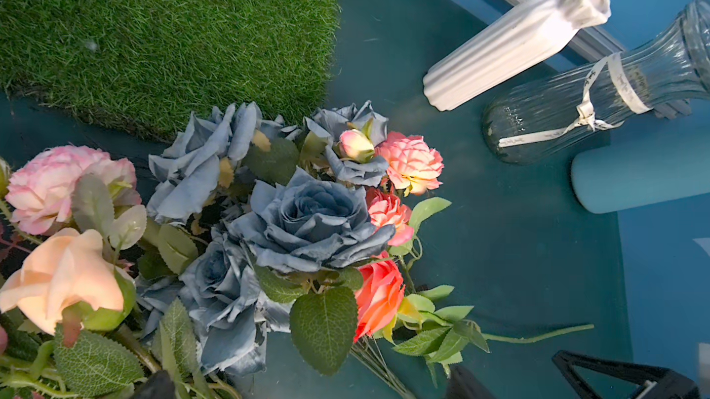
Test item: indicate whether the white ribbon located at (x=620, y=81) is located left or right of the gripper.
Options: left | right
right

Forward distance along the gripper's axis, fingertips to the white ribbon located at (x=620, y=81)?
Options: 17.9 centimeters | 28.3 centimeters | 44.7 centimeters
28.3 centimeters

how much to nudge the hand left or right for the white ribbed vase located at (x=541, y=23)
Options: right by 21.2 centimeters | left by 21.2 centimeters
right by 21.2 centimeters

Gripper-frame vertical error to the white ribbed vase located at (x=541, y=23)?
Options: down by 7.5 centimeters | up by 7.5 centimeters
up by 7.5 centimeters

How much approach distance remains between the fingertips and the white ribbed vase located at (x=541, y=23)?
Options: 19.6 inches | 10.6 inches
10.6 inches

